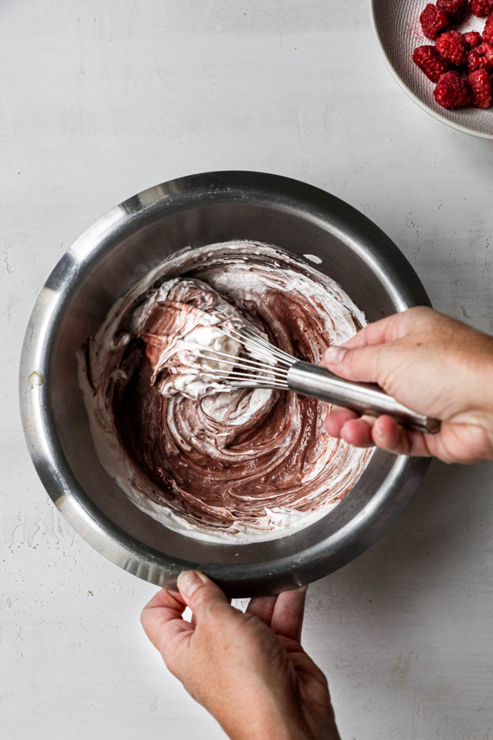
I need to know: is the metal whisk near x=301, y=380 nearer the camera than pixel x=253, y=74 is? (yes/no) Yes
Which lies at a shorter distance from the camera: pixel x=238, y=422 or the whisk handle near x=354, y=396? whisk handle near x=354, y=396
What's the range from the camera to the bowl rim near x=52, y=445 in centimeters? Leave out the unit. 58
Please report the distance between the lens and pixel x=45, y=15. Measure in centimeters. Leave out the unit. 73
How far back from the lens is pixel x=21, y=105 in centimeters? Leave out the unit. 72
